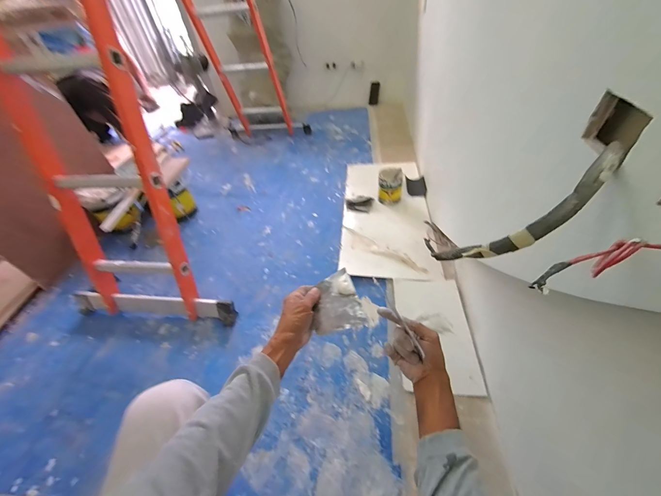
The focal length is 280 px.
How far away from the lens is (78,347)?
0.93 metres

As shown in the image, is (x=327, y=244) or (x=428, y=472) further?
(x=327, y=244)

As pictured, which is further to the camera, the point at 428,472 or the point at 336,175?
the point at 336,175

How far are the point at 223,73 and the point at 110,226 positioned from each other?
4.087 feet

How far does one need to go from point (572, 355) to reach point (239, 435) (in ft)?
1.54

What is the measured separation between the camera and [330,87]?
7.655ft

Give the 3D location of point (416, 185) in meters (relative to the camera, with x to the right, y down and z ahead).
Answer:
(0.434, -0.318, 1.408)

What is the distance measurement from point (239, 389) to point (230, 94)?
1.85m

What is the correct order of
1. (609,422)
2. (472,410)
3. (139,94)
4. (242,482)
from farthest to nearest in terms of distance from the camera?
(139,94), (472,410), (242,482), (609,422)

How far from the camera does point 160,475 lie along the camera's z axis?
304 mm

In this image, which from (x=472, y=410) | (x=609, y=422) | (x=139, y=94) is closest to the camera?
(x=609, y=422)

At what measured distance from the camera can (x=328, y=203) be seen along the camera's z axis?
4.427 ft

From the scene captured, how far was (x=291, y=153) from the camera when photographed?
6.019 ft

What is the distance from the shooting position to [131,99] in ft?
2.16

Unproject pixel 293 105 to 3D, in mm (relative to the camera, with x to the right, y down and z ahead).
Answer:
(-325, -1246, 2431)

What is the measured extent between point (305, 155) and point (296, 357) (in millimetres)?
1339

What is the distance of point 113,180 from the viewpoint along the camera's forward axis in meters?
0.78

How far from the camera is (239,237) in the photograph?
3.989 feet

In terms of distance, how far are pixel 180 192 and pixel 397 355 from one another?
1210 millimetres

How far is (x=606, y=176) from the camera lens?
0.936 feet

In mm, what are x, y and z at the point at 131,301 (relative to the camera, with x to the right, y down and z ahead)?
(-703, 189, 979)

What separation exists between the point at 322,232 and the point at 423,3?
135.6cm
